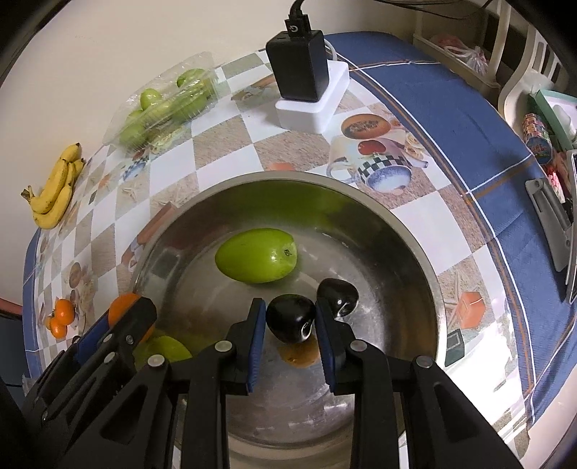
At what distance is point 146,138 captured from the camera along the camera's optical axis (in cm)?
24.1

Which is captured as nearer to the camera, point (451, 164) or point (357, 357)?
point (357, 357)

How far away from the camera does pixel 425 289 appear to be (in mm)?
111

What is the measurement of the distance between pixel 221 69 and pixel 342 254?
0.381m

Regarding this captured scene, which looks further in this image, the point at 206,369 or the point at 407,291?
the point at 407,291

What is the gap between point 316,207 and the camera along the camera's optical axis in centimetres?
15.3

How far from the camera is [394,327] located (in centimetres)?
13.0

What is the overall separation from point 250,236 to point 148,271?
0.097 meters

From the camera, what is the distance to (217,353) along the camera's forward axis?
7.3cm

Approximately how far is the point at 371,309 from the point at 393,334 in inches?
0.95

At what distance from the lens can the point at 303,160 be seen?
0.189 meters

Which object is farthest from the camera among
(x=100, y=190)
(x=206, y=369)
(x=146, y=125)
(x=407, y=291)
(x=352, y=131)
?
(x=100, y=190)

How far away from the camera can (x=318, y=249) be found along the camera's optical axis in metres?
0.160

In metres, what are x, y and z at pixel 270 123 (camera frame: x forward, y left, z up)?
(0.212, 0.019, 0.134)

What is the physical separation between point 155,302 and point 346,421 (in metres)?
0.180

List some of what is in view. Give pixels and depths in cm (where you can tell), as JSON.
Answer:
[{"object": "black box", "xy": [299, 65], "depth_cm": 13.2}, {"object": "black plug", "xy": [296, 29]}]

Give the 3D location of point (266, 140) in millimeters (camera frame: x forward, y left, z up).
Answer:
(205, 21, 109)

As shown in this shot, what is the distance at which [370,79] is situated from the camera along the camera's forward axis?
0.210 meters
